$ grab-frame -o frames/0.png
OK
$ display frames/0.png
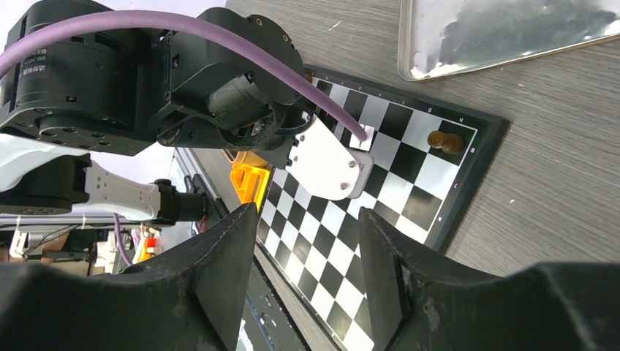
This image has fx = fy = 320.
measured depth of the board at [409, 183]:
29.8 cm.
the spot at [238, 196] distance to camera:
60.0 cm.
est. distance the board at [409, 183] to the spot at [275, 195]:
22.6 cm.
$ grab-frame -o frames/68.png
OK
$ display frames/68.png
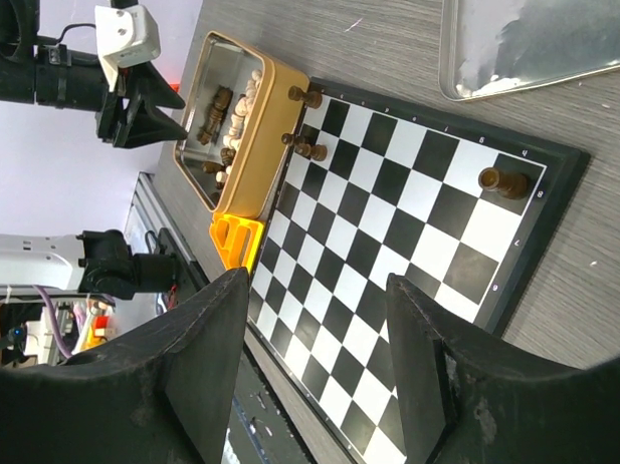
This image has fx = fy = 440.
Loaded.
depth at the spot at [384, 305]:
34.2 cm.
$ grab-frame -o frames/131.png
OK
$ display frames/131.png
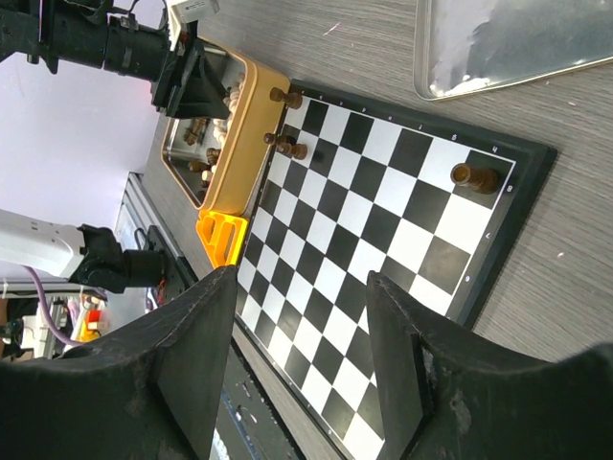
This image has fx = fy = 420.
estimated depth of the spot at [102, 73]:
77.3 cm.
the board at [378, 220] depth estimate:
33.6 cm.
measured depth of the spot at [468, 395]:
5.3 cm.
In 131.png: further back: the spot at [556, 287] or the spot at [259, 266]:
The spot at [259, 266].
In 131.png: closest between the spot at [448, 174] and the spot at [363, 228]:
The spot at [448, 174].
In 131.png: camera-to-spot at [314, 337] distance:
38.2 cm.
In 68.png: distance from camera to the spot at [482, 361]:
7.2 cm.
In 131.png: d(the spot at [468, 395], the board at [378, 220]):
28.7 cm.
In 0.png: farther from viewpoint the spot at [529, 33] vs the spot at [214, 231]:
The spot at [529, 33].
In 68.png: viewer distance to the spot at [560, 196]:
24.7 cm.
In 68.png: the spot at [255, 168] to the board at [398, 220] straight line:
21.0 cm.
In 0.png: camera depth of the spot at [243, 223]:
12.1 cm.
